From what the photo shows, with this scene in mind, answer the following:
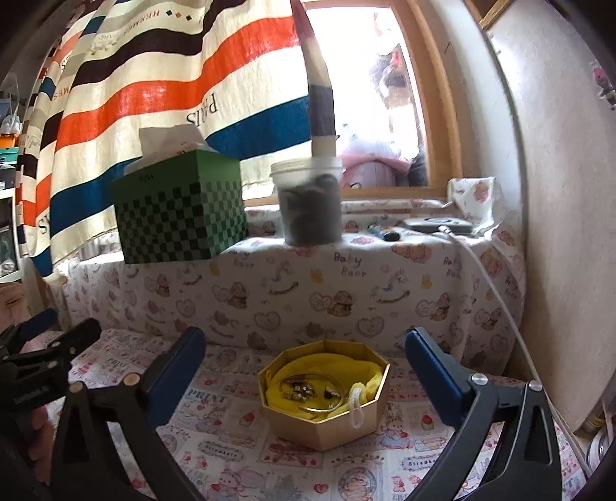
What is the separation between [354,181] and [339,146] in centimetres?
8.0

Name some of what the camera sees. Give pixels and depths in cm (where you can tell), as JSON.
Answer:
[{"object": "white cord", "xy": [356, 403]}, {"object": "gold octagonal box", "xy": [327, 420], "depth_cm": 14.1}, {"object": "green checkered tissue box", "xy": [181, 216], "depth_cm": 25.2}]

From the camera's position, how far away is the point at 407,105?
375 mm

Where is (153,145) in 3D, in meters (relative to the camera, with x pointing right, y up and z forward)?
(-0.242, 0.181, 0.282)

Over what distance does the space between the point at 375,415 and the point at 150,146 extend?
0.449 metres

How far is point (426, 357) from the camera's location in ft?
0.267

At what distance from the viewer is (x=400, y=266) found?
9.85 inches

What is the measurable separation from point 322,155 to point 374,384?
253 mm

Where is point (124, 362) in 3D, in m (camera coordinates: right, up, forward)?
(-0.274, -0.154, 0.251)

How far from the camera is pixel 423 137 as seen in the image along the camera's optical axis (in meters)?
0.364

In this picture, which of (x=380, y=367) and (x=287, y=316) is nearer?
(x=380, y=367)

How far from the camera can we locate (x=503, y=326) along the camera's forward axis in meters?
0.247

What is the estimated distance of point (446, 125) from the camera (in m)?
0.329

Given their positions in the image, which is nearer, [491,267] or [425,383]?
[425,383]

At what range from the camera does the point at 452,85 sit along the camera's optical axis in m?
0.271

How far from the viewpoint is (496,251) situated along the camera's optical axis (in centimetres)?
22.3

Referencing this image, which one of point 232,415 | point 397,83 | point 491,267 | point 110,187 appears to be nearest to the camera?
point 232,415

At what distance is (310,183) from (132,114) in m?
0.333
